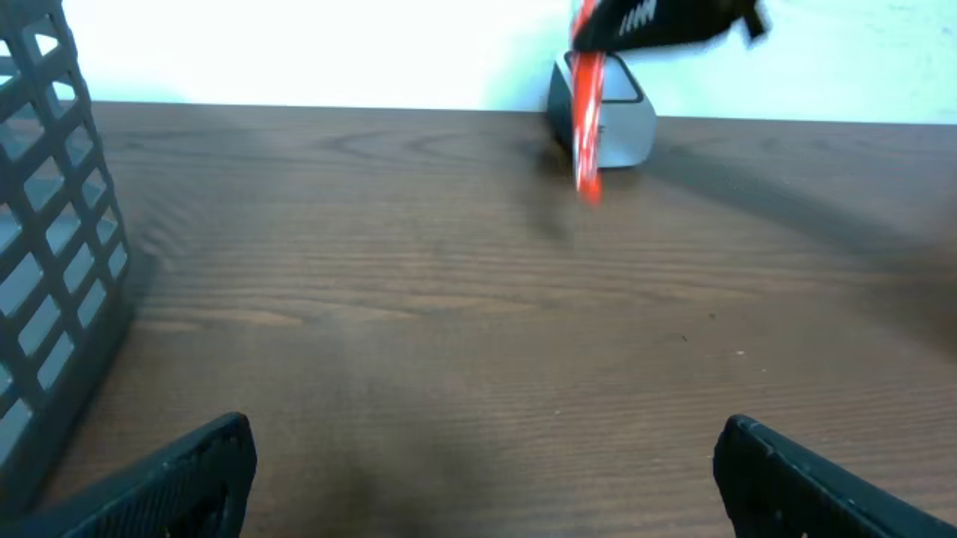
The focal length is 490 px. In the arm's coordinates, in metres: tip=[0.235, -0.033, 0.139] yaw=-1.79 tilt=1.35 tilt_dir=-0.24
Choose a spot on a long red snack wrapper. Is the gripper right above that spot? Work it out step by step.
Long red snack wrapper: pixel (589, 60)
Where the gripper would land: below the image
Offset right in the image ≈ 0.070 m
Offset up in the image ≈ 0.282 m
Image right, in the arm's axes = (cos(yaw), sin(yaw)) = (cos(-1.79), sin(-1.79)) = (-0.217, -0.976)
Image up, in the arm's axes = (-sin(yaw), cos(yaw)) = (0.976, -0.217)
Move = offset right * image right + offset up * image up = 0.070 * (-0.217, -0.976) + 0.282 * (0.976, -0.217) = (0.260, -0.130) m
New position = tip + move = (0.235, -0.033) + (0.260, -0.130) = (0.495, -0.163) m
Distance to move = sqrt(0.260^2 + (-0.130)^2) = 0.291 m
Lined up (within 0.02 m)? 0.291 >= 0.02, so no
